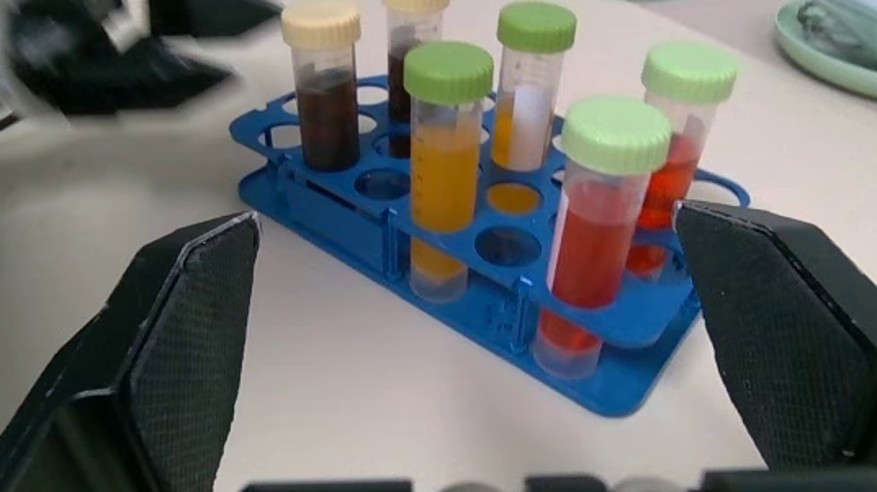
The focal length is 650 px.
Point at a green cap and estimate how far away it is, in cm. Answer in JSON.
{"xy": [617, 136], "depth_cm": 20.7}
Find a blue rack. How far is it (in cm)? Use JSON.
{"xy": [352, 213], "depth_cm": 31.2}
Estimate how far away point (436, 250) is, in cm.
28.7
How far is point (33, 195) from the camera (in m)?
0.363
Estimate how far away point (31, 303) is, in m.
0.297
